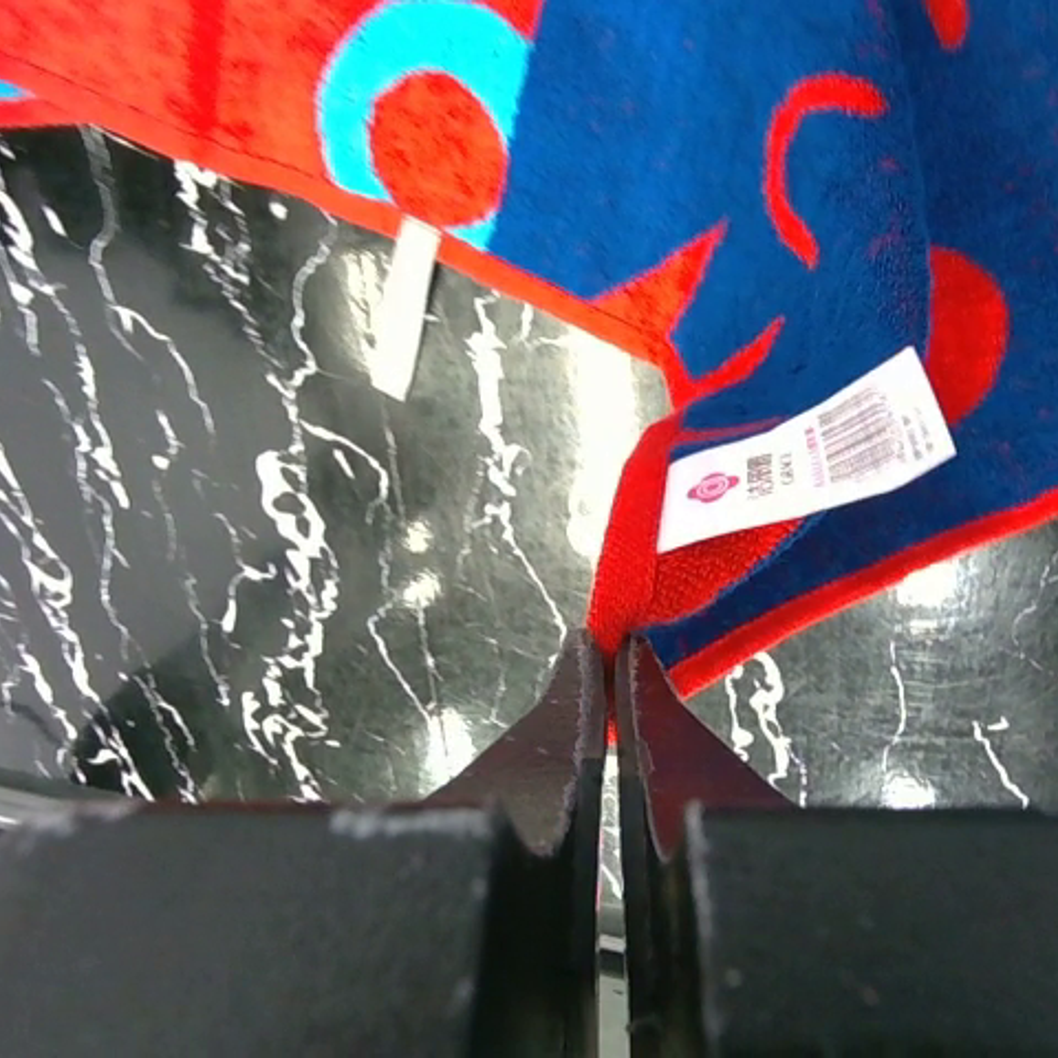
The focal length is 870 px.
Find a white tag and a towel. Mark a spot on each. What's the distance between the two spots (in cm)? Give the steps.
White tag: at (400, 318), depth ≈ 28.7 cm
Towel: at (785, 197), depth ≈ 22.5 cm
Gap across the image ≈ 11.8 cm
Depth gap = 28.7 - 22.5 = 6.2 cm
Distance = √(gap across the image² + depth gap²) = √(11.8² + 6.2²) = 13.3 cm
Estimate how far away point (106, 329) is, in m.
0.331
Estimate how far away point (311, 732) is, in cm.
39.0
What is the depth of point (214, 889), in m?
0.032
